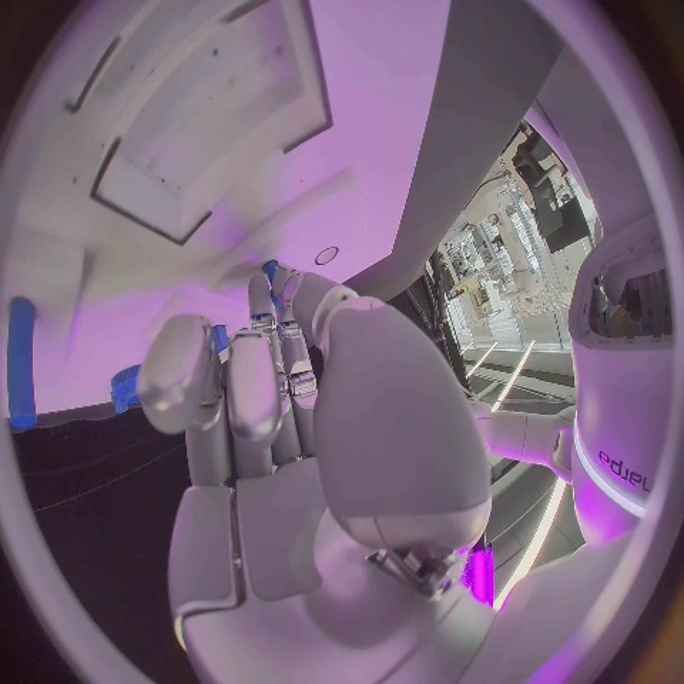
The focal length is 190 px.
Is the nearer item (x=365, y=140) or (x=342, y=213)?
(x=365, y=140)

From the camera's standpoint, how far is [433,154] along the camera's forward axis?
0.107 m

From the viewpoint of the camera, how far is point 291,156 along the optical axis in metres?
0.068

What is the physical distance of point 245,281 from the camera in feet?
0.440

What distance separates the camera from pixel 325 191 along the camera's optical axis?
101 millimetres

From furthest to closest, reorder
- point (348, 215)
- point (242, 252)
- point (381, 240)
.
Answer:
point (381, 240) > point (348, 215) > point (242, 252)

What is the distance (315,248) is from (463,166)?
0.159 meters

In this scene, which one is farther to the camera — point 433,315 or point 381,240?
point 433,315

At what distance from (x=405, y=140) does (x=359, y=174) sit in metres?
0.034

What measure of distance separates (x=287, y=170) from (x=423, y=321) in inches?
27.65

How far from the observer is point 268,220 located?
0.096m

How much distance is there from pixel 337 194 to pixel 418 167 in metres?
0.069

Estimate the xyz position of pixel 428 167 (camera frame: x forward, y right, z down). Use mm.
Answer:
(119, 74, -111)

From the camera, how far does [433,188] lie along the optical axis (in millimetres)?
150

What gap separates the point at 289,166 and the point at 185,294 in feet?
0.315

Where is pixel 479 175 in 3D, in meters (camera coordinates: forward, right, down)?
(0.151, 0.164, -0.151)

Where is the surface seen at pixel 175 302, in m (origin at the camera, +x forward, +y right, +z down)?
(0.107, -0.111, -0.022)

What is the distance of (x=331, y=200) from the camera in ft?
0.361

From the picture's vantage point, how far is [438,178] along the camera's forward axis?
138 mm

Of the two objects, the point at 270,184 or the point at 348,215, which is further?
the point at 348,215

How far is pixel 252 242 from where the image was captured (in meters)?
0.105

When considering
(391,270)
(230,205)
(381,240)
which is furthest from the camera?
(391,270)

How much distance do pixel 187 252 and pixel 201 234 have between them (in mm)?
13
